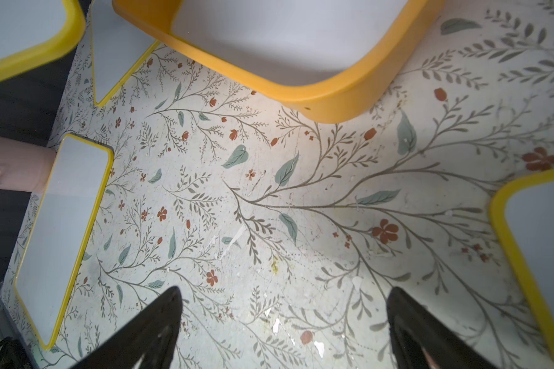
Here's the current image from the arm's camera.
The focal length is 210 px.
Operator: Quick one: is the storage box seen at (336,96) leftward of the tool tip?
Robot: no
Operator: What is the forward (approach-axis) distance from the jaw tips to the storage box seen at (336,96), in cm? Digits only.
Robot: 5
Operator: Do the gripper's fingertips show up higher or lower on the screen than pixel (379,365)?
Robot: higher
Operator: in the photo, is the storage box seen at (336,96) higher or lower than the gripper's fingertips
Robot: higher
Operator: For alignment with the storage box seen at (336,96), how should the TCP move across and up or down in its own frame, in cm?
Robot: right by 2; up by 8
